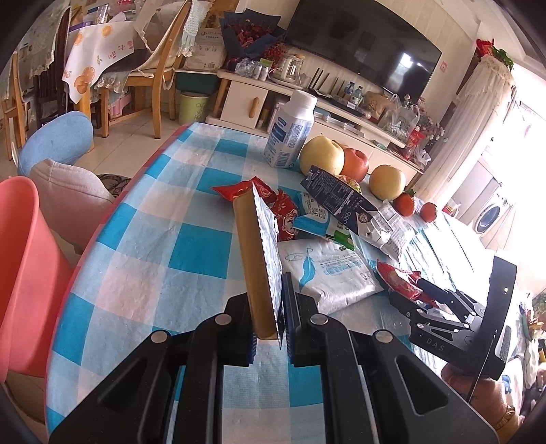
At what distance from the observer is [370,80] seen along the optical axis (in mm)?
1207

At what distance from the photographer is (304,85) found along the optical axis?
4.211 feet

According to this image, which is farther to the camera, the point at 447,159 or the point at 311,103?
the point at 447,159

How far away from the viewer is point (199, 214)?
0.222 meters

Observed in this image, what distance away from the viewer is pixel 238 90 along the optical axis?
3.548 feet

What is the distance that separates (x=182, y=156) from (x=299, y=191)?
188 millimetres

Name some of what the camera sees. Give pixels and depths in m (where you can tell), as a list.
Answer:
- checked tablecloth [164,253]: 0.176 m
- pink bin [20,266]

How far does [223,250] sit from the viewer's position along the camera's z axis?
0.663ft

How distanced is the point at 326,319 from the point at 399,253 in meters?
0.263

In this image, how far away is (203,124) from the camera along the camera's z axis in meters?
0.385

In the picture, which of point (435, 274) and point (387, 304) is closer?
point (387, 304)

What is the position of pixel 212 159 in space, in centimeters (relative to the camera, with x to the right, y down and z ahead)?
(-9.6, -10.4, 30.6)

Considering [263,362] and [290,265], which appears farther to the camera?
[290,265]

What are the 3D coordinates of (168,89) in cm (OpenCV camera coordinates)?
(-73.1, -94.1, 108.9)

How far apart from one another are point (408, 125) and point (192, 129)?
62.46 inches

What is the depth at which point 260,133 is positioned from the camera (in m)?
1.278

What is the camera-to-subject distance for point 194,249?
19.1 centimetres

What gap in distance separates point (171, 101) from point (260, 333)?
163.2cm
